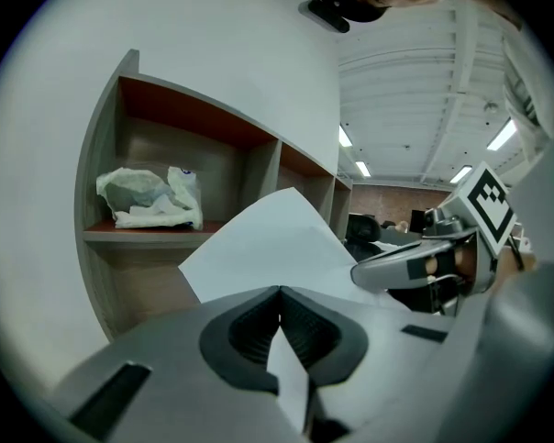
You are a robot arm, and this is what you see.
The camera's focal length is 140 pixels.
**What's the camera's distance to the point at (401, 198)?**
3623 mm

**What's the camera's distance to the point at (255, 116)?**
368 mm

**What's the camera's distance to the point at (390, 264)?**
101 mm

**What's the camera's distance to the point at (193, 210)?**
188 mm

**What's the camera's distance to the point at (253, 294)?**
91 mm

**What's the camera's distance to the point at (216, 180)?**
321 mm

